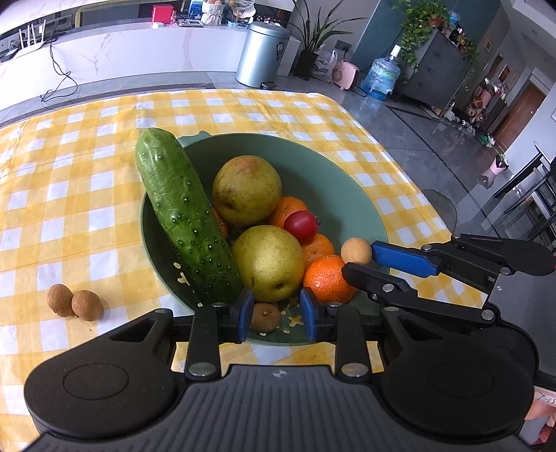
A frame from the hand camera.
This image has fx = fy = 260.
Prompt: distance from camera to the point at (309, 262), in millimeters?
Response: About 222 millimeters

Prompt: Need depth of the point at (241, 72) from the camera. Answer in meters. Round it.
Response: About 1.36 meters

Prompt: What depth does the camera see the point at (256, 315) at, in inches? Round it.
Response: About 8 inches

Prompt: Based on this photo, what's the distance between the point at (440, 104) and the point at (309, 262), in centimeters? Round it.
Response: About 359 centimeters

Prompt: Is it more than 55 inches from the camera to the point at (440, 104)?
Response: Yes

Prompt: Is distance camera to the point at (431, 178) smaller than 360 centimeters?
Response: Yes

